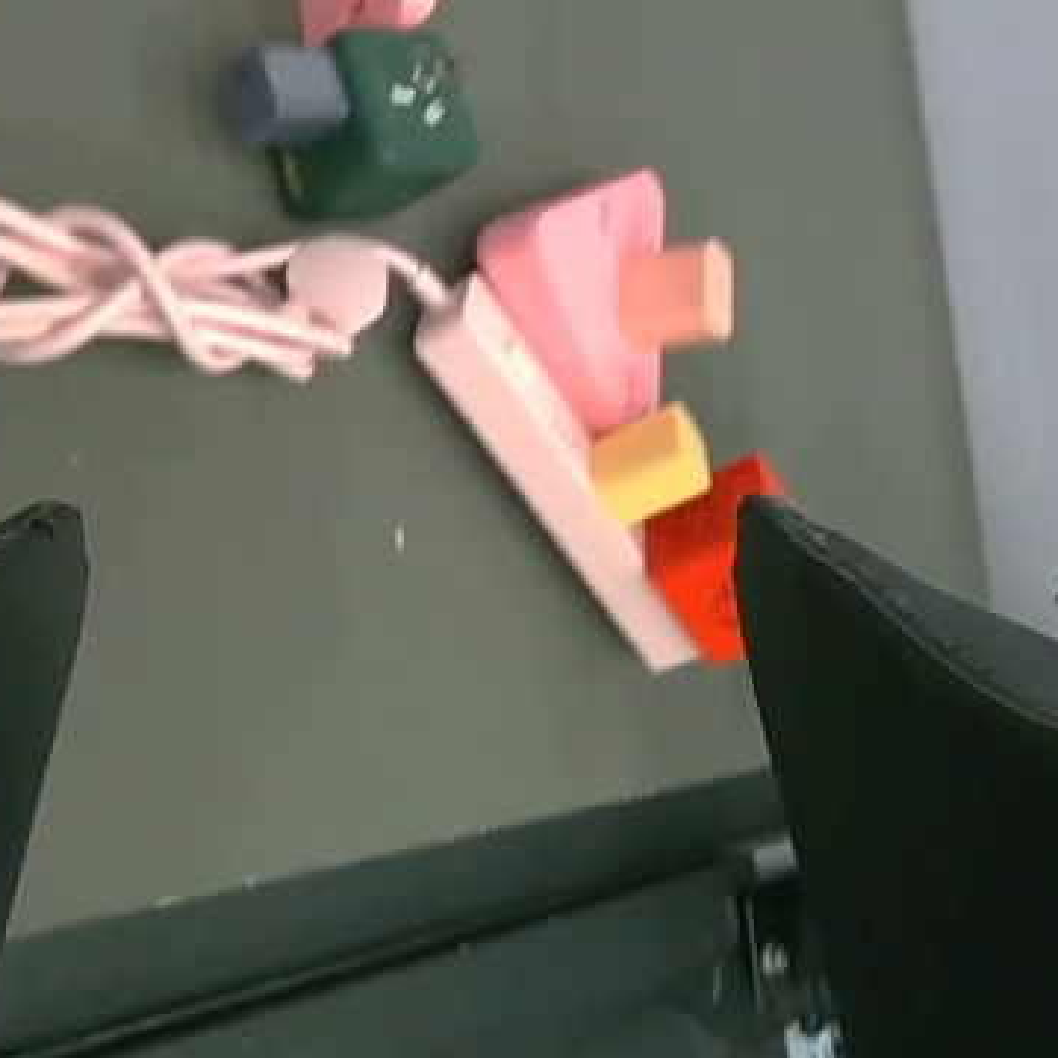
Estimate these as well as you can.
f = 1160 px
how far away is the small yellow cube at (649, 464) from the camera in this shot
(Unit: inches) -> About 18.7 inches from the camera.
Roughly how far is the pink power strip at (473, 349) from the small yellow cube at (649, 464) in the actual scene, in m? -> Looks like 0.089 meters.
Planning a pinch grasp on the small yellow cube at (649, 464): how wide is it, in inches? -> 2.0 inches, roughly.
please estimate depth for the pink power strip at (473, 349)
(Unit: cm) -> I'd say 45.5 centimeters.
